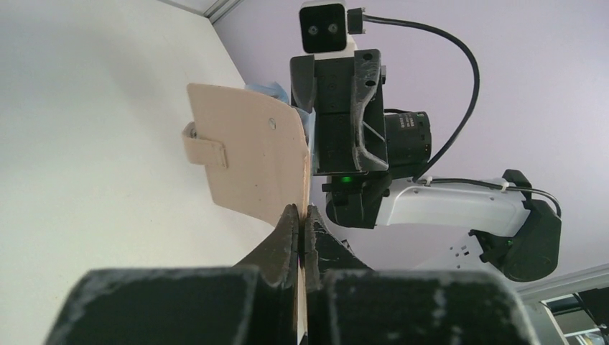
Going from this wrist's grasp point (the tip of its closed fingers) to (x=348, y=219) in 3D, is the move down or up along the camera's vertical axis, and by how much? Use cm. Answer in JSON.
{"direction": "down", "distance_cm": 3.6}

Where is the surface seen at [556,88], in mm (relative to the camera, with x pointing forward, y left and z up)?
(659, -540, 183)

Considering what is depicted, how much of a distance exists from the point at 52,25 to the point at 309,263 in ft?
1.655

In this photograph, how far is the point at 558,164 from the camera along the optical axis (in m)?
0.693

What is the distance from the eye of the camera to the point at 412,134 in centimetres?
32.5

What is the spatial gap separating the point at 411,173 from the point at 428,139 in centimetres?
4.6

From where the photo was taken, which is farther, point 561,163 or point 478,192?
point 561,163

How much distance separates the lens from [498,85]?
689mm

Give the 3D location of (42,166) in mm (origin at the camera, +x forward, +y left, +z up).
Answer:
(313, 271, 8)

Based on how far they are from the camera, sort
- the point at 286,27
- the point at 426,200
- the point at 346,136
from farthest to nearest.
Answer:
the point at 286,27
the point at 426,200
the point at 346,136

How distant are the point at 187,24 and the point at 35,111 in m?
0.447

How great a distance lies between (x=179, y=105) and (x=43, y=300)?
358 millimetres

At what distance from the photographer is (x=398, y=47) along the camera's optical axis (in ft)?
2.390

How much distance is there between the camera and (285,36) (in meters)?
0.797

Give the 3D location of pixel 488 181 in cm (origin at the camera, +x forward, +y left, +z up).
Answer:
(39.2, -23.4, -1.0)

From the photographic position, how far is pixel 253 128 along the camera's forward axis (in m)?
0.195

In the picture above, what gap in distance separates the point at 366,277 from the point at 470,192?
395mm

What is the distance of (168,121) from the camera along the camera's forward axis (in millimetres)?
501

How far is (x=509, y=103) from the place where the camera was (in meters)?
0.692

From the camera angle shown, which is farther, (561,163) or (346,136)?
(561,163)

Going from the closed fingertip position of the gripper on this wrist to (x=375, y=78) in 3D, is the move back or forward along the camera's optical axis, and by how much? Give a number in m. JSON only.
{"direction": "forward", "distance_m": 0.089}

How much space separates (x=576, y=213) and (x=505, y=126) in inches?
10.26

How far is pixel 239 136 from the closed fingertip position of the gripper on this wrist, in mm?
81

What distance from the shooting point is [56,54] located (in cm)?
38.2

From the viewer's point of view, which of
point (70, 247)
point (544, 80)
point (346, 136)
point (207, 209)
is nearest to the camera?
point (346, 136)

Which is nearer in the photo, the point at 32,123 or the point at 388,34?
the point at 32,123

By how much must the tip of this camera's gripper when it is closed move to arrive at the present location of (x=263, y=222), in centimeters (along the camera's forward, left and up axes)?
(45.0, 8.2, -7.7)
